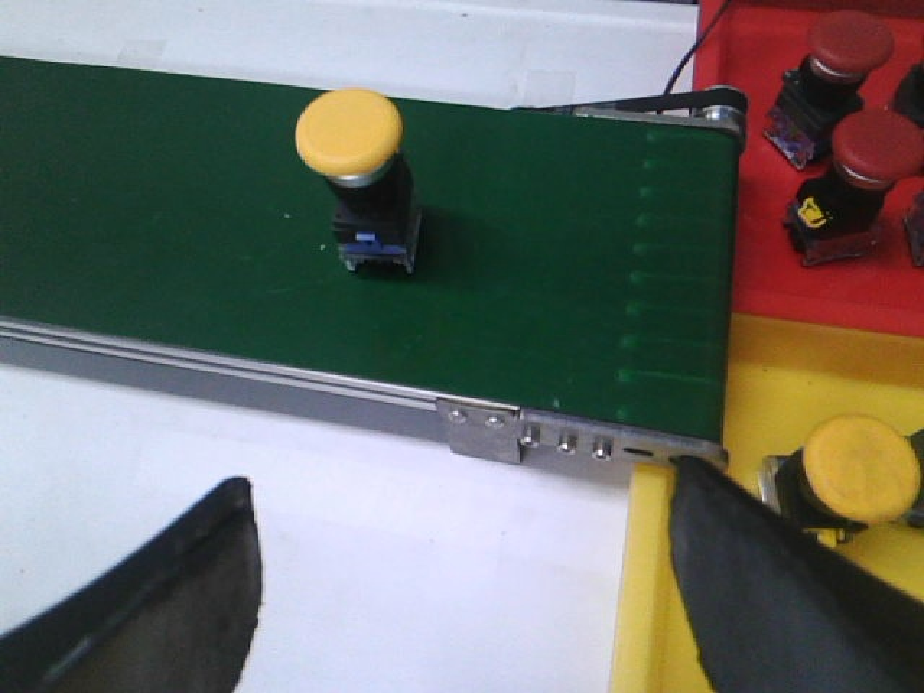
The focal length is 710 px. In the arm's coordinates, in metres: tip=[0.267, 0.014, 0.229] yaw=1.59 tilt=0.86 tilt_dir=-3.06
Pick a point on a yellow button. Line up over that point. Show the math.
Yellow button: pixel (348, 130)
Going straight down, the gripper lands at: (513, 646)
Error right in the image ≈ -0.045 m
Error up in the image ≈ 0.152 m
Image right, in the arm's axes = (cos(yaw), sin(yaw)) = (cos(1.59), sin(1.59)) = (-0.019, 1.000)
Image up, in the arm's axes = (-sin(yaw), cos(yaw)) = (-1.000, -0.019)
Move = error right * image right + error up * image up = -0.045 * (-0.019, 1.000) + 0.152 * (-1.000, -0.019) = (-0.151, -0.048) m
New position = tip + move = (0.267, 0.014) + (-0.151, -0.048) = (0.116, -0.034) m
Distance to move = sqrt((-0.151)^2 + (-0.048)^2) = 0.158 m
Lined up to begin with (within 0.02 m)? 0.158 >= 0.02, so no
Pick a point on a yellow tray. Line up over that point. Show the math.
Yellow tray: pixel (797, 374)
Going straight down, the gripper lands at: (513, 646)
Error right in the image ≈ 0.143 m
Error up in the image ≈ 0.116 m
Image right, in the arm's axes = (cos(yaw), sin(yaw)) = (cos(1.59), sin(1.59)) = (-0.019, 1.000)
Image up, in the arm's axes = (-sin(yaw), cos(yaw)) = (-1.000, -0.019)
Move = error right * image right + error up * image up = 0.143 * (-0.019, 1.000) + 0.116 * (-1.000, -0.019) = (-0.119, 0.141) m
New position = tip + move = (0.267, 0.014) + (-0.119, 0.141) = (0.148, 0.155) m
Distance to move = sqrt((-0.119)^2 + 0.141^2) = 0.185 m
Lined up to begin with (within 0.02 m)? 0.185 >= 0.02, so no
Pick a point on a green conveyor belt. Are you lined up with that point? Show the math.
Green conveyor belt: pixel (165, 217)
Going straight down, the gripper lands at: (513, 646)
Error right in the image ≈ -0.151 m
Error up in the image ≈ 0.181 m
Image right, in the arm's axes = (cos(yaw), sin(yaw)) = (cos(1.59), sin(1.59)) = (-0.019, 1.000)
Image up, in the arm's axes = (-sin(yaw), cos(yaw)) = (-1.000, -0.019)
Move = error right * image right + error up * image up = -0.151 * (-0.019, 1.000) + 0.181 * (-1.000, -0.019) = (-0.178, -0.154) m
New position = tip + move = (0.267, 0.014) + (-0.178, -0.154) = (0.089, -0.140) m
Distance to move = sqrt((-0.178)^2 + (-0.154)^2) = 0.235 m
Lined up (within 0.02 m)? 0.235 >= 0.02, so no
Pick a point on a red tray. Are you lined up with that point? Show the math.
Red tray: pixel (874, 292)
Going straight down, the gripper lands at: (513, 646)
Error right in the image ≈ 0.189 m
Error up in the image ≈ 0.157 m
Image right, in the arm's axes = (cos(yaw), sin(yaw)) = (cos(1.59), sin(1.59)) = (-0.019, 1.000)
Image up, in the arm's axes = (-sin(yaw), cos(yaw)) = (-1.000, -0.019)
Move = error right * image right + error up * image up = 0.189 * (-0.019, 1.000) + 0.157 * (-1.000, -0.019) = (-0.161, 0.186) m
New position = tip + move = (0.267, 0.014) + (-0.161, 0.186) = (0.106, 0.200) m
Distance to move = sqrt((-0.161)^2 + 0.186^2) = 0.246 m
Lined up (within 0.02 m)? 0.246 >= 0.02, so no
